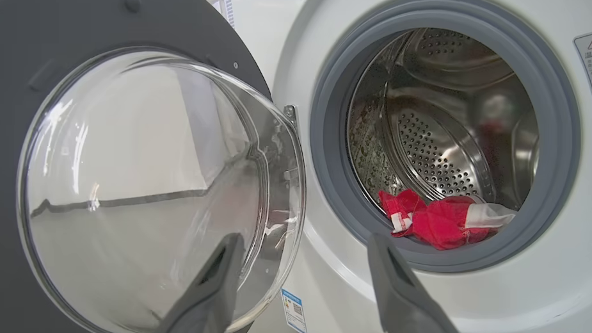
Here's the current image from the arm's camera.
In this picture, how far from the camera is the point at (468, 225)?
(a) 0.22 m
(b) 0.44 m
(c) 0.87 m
b
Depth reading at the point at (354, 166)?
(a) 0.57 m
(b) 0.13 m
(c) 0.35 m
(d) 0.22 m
a
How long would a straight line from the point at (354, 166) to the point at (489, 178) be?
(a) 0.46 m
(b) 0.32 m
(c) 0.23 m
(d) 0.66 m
b
